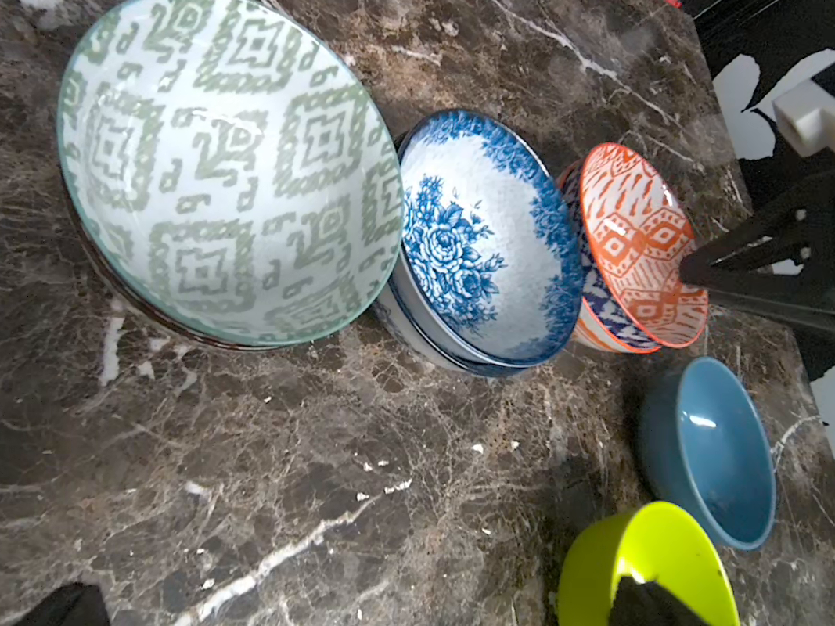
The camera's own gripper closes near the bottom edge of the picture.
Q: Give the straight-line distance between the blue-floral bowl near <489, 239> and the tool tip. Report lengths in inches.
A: About 8.8 inches
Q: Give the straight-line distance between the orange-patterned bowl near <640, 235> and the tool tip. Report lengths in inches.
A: About 12.3 inches
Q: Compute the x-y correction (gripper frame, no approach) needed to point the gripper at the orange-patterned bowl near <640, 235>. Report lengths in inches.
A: 7.1 inches right, then 1.0 inches down
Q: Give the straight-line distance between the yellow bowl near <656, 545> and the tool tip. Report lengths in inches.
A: About 10.8 inches
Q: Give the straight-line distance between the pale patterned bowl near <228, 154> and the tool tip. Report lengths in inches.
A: About 6.8 inches
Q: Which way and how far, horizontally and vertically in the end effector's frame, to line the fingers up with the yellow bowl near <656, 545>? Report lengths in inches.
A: 6.7 inches right, then 6.3 inches down
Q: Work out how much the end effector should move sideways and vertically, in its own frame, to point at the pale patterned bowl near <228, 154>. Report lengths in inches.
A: 2.1 inches left, then 1.7 inches up
